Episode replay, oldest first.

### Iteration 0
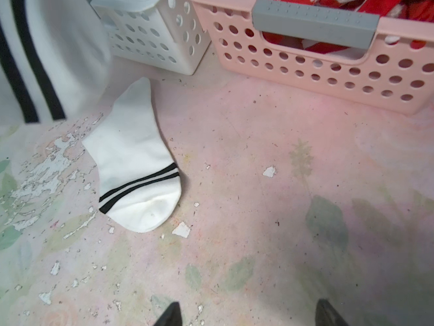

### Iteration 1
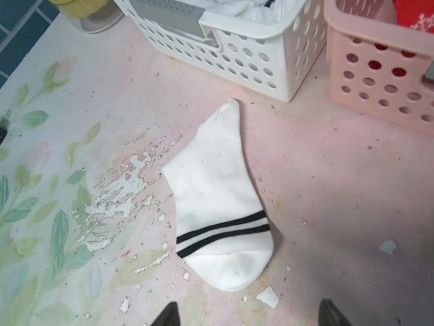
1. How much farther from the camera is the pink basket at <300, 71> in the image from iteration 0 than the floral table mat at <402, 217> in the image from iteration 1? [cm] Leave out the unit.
4.2
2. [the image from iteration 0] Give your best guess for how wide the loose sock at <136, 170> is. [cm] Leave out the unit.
8.1
